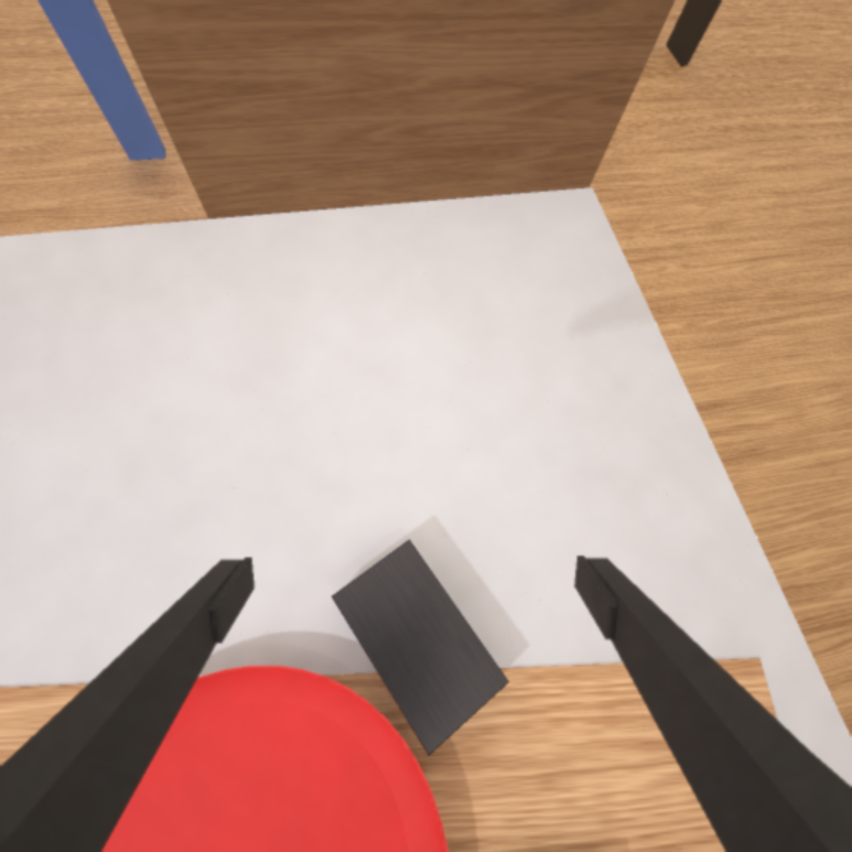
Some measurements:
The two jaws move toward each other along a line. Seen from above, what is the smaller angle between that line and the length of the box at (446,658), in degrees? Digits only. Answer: 54
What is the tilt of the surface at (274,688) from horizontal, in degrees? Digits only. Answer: 27
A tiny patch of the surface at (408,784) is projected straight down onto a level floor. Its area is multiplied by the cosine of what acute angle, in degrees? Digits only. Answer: 31
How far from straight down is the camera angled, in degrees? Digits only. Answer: 23
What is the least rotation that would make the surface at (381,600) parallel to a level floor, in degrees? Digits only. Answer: 0
